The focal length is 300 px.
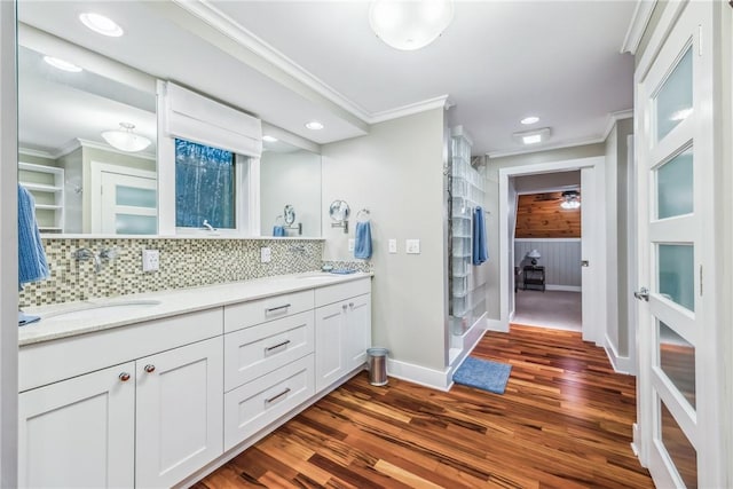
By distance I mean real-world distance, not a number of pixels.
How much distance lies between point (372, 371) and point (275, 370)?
3.17 feet

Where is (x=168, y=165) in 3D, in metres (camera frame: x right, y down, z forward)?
(-1.23, -0.49, 1.88)

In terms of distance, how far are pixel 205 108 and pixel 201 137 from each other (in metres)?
0.21

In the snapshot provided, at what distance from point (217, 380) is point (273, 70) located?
180 centimetres

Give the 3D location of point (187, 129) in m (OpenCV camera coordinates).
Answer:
(-1.14, -0.73, 1.92)

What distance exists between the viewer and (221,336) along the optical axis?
1.52 m

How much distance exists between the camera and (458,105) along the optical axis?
2.53 m

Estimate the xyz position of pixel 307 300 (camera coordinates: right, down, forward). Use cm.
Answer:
(-40, 38, 206)

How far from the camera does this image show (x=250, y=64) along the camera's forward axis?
1717mm

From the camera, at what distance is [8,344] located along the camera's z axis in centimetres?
50

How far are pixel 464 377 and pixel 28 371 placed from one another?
2621 millimetres

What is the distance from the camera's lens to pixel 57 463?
1.02m

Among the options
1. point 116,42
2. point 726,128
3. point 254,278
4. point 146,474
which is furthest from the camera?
point 254,278

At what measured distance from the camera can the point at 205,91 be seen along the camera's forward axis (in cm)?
199

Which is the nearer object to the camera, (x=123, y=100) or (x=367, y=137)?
(x=123, y=100)

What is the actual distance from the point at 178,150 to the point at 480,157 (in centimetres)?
343

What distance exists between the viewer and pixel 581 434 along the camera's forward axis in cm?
185

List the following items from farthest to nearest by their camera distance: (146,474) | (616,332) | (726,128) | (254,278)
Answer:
(616,332), (254,278), (146,474), (726,128)

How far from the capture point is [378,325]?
276 cm

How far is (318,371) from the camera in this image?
7.08 feet

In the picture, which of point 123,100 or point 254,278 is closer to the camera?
point 123,100

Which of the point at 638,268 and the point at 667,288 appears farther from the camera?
the point at 638,268

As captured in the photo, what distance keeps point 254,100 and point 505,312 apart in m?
3.64
